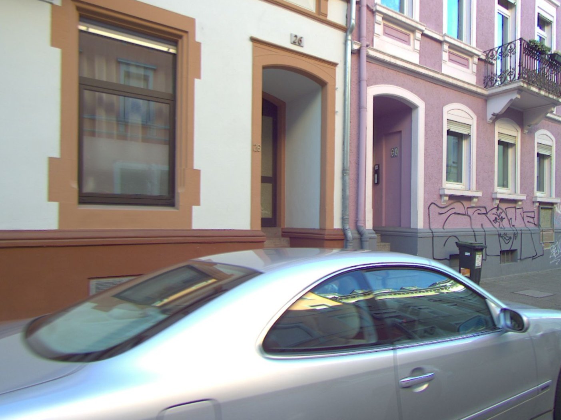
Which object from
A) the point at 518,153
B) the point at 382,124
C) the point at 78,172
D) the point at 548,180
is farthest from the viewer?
the point at 548,180

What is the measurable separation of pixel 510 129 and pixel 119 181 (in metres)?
9.55

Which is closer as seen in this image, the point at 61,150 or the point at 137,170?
the point at 61,150

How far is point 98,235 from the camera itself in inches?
189

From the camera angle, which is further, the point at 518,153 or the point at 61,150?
the point at 518,153

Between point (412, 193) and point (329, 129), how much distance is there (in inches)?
98.2

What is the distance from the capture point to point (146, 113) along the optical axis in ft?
32.0

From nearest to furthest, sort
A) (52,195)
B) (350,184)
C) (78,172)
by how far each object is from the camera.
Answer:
(52,195), (78,172), (350,184)

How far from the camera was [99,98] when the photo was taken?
212 inches

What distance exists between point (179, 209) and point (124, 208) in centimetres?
70

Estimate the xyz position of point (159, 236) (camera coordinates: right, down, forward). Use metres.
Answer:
(-1.55, 0.33, 5.17)

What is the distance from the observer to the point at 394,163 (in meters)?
8.59

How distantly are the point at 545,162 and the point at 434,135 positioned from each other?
18.2 ft

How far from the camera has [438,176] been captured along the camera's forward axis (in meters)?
8.40

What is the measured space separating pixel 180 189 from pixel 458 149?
22.7 ft

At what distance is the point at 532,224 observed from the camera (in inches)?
419

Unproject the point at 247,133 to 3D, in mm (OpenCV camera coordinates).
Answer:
(-486, -1090, 5925)

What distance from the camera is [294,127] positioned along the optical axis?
7.55 meters

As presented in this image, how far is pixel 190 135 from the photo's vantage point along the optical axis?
5446 mm

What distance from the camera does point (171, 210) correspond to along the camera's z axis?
5.34m

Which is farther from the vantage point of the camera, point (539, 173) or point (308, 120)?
point (539, 173)

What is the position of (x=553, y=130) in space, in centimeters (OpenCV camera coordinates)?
(825, -231, 1145)

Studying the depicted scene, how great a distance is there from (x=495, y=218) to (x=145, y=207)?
8.47m
